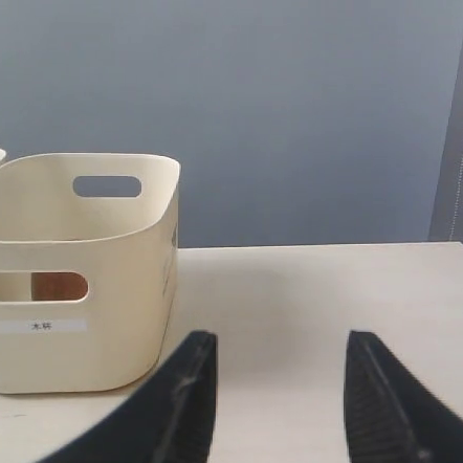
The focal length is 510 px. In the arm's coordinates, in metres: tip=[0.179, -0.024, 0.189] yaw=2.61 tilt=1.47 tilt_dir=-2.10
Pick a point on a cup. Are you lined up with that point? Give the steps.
Cup: pixel (59, 287)
Going straight down, the gripper lands: below the picture
Error right in the picture ≈ -0.209 m
Error up in the picture ≈ 0.330 m
Picture right, in the arm's axes = (cos(yaw), sin(yaw)) = (cos(2.61), sin(2.61)) = (-0.862, 0.507)
Picture up, in the arm's axes = (-sin(yaw), cos(yaw)) = (-0.507, -0.862)
Move = error right × picture right + error up × picture up = -0.209 × (-0.862, 0.507) + 0.330 × (-0.507, -0.862) = (0.013, -0.390) m
Target = tip + move = (0.179, -0.024) + (0.013, -0.390) = (0.192, -0.414) m
Distance to move = √(0.013² + (-0.390)²) = 0.390 m
Lined up (within 0.02 m)? 0.390 ≥ 0.02, so no
